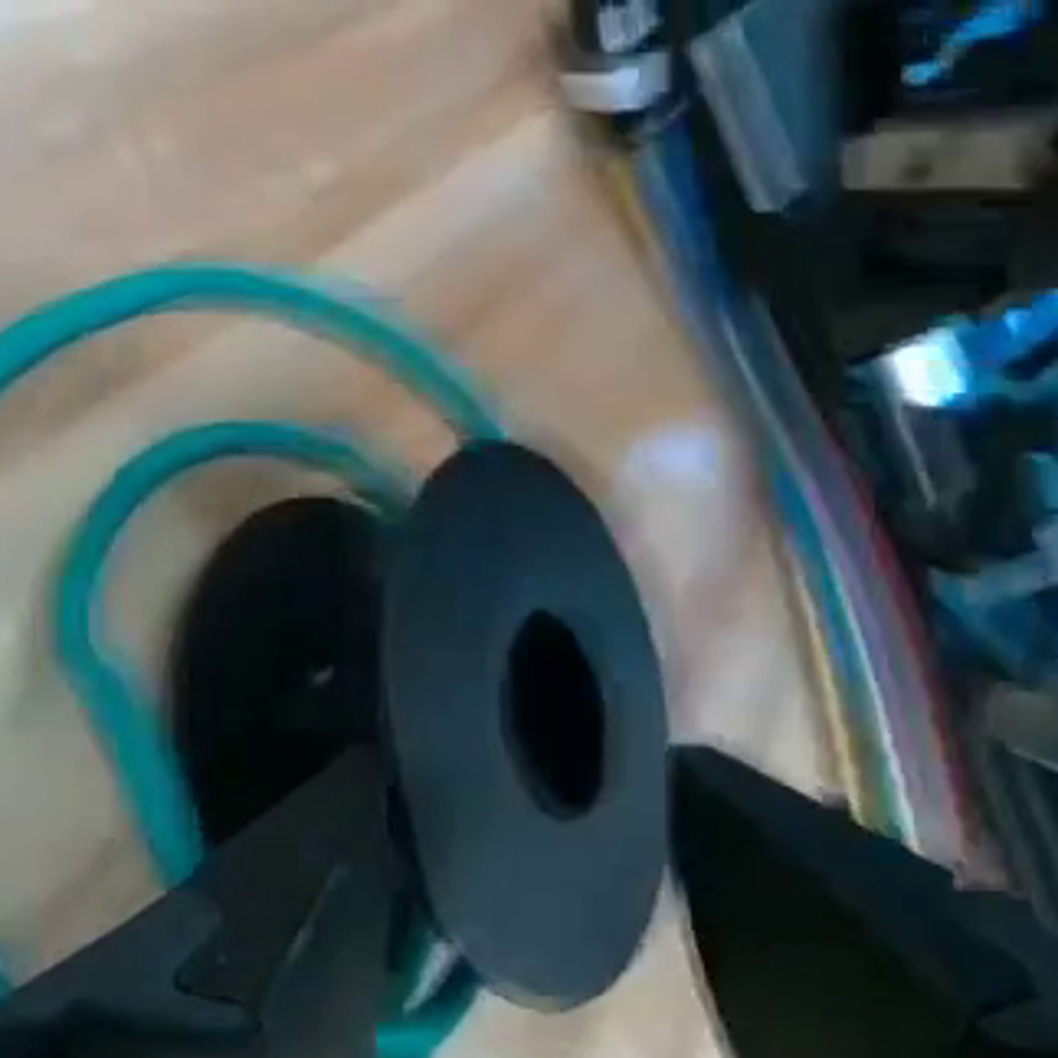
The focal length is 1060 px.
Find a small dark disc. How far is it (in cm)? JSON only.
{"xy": [522, 689], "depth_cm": 12.4}
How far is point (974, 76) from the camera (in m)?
0.177
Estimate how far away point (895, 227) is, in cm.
19.2
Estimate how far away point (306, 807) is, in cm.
8.4
